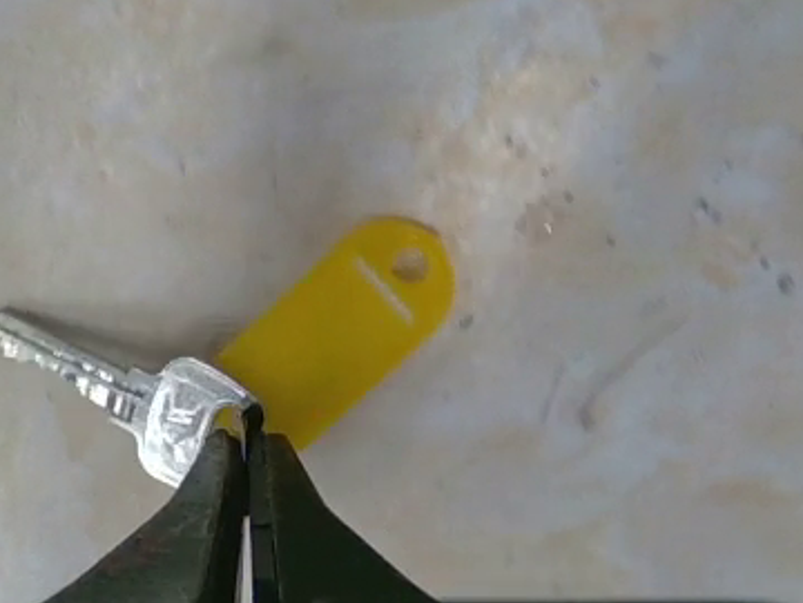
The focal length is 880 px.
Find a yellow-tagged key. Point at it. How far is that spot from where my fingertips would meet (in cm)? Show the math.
Where the fingertips would meet: at (254, 445), depth ≈ 14.9 cm
Yellow-tagged key: at (378, 295), depth ≈ 15.0 cm
Ahead = object depth − fingertip depth = 15.0 − 14.9 = 0.1 cm
Right of the fingertips ≈ 2.1 cm
Down from the fingertips ≈ -2.5 cm
Total distance = √(ahead² + right² + down²) = √(0.1² + 2.1² + (-2.5)²) = 3.3 cm
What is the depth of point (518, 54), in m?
0.135
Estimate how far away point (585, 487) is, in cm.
16.8
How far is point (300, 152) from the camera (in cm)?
14.3
